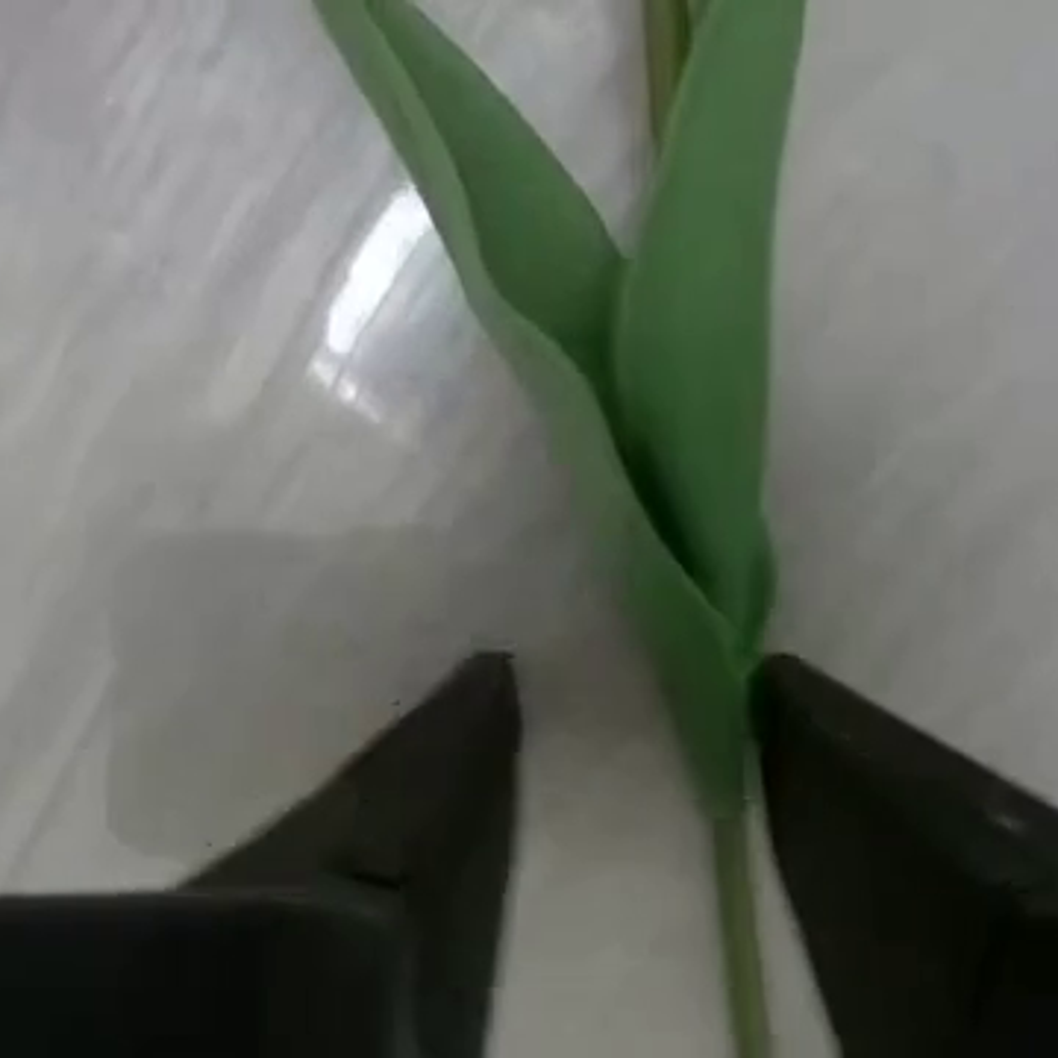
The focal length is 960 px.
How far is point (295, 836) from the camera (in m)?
0.065
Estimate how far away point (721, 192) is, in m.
0.093
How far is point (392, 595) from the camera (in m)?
0.103
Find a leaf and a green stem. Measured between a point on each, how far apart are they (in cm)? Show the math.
Leaf: pixel (695, 298), depth ≈ 9.3 cm
Green stem: pixel (727, 827), depth ≈ 10.4 cm
Gap in the image plane ≈ 5.5 cm
Depth gap = 10.4 - 9.3 = 1.1 cm
Straight-line distance = √(gap in the image plane² + depth gap²) = √(5.5² + 1.1²) = 5.6 cm
